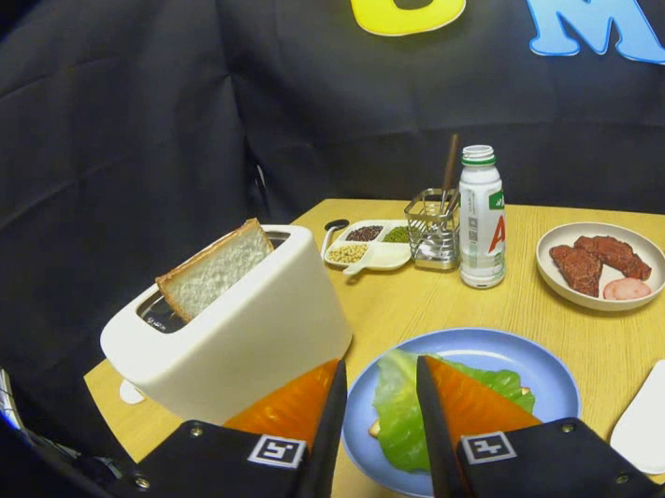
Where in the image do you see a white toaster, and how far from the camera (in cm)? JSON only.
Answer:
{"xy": [242, 333], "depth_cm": 19.7}

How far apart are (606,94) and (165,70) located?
111.0 cm

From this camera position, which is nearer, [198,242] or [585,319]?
[585,319]

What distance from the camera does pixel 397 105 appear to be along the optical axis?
1.989 feet

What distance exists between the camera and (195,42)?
62.3 cm

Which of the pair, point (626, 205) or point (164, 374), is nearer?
point (164, 374)

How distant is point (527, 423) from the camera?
0.07 meters

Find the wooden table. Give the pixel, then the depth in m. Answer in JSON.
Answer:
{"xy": [618, 333], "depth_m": 0.207}

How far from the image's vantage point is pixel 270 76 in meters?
0.71

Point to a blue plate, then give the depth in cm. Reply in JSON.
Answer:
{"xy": [515, 361], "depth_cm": 23.4}

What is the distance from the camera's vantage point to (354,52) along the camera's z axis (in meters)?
0.57

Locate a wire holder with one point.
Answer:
(432, 227)

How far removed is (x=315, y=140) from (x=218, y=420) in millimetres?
766

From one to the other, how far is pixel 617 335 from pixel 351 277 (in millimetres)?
398

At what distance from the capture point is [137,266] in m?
0.72

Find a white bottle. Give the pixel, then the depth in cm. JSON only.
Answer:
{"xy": [481, 220], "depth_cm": 32.0}

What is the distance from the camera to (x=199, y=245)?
864mm

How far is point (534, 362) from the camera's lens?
0.718 feet

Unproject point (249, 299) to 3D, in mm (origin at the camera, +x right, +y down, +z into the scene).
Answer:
(-59, 41, 204)

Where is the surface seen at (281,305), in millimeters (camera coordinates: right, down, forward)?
(-41, 51, 231)

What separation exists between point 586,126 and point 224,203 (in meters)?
1.00

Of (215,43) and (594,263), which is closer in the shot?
(594,263)

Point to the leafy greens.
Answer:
(400,411)
